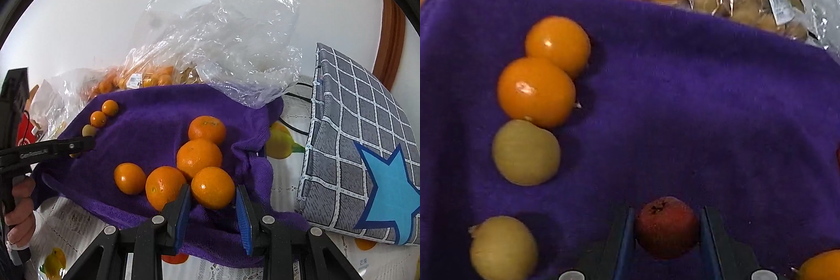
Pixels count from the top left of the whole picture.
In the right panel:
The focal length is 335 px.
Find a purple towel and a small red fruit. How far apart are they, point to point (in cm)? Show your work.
Purple towel: pixel (698, 107), depth ~ 19.8 cm
Small red fruit: pixel (667, 227), depth ~ 11.3 cm
Difference in the image plane ~ 5.1 cm
Depth difference = 19.8 - 11.3 = 8.5 cm
Total distance = sqrt(difference in the image plane**2 + depth difference**2) = sqrt(5.1**2 + 8.5**2) = 9.9 cm
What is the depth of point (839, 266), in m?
0.133
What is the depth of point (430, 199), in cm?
9.5
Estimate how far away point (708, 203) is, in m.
0.161
